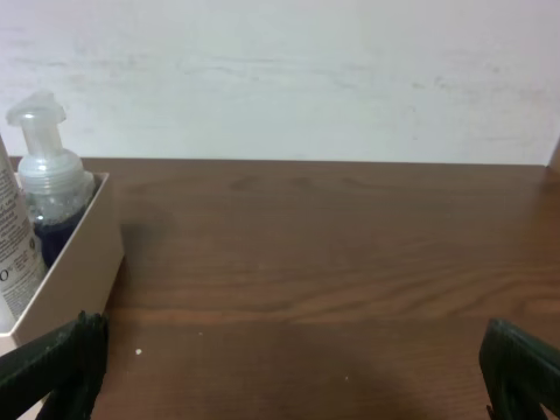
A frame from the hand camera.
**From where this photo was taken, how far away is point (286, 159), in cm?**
63.0 cm

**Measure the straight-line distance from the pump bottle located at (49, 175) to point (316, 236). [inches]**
10.7 in

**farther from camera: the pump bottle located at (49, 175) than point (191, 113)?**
Nope

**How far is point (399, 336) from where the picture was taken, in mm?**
317 mm

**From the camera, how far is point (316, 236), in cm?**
44.1 cm

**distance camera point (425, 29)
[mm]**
538 mm

